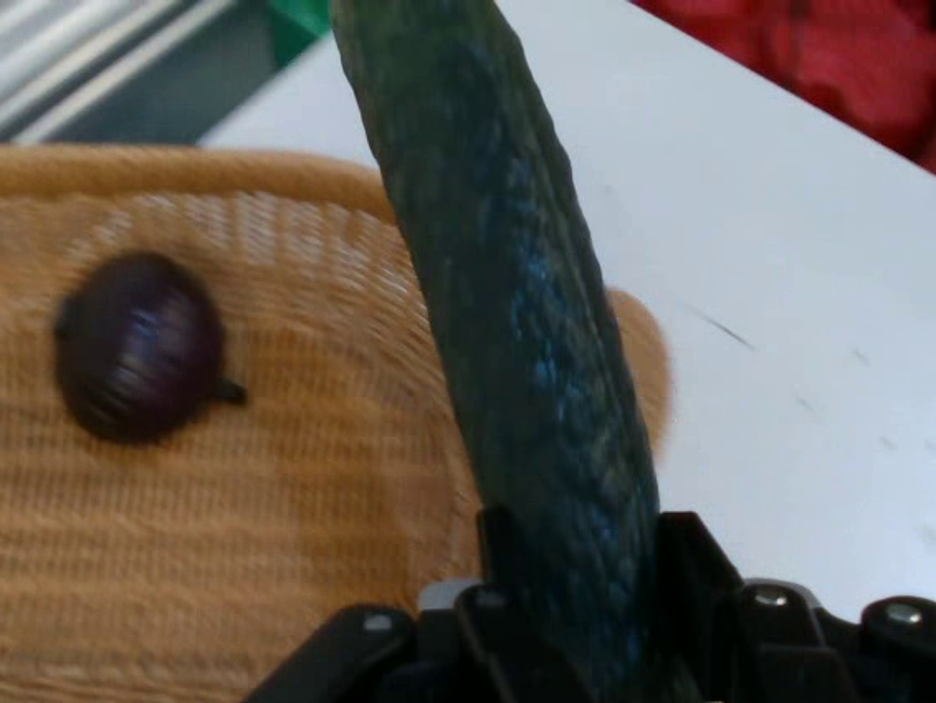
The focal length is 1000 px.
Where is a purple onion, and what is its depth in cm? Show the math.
Location: (139, 344)
Edge pixels: (100, 264), (174, 429)
Size in the image = √((174 - 100)² + (429 - 264)²) = 181 px
True size ≈ 7.5 cm
Depth = focal length × true size / size in the image = 1000 × 7.5 / 181 = 41.4 cm
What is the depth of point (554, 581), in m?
0.17
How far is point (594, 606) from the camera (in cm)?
16.4
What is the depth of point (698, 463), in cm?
46.2
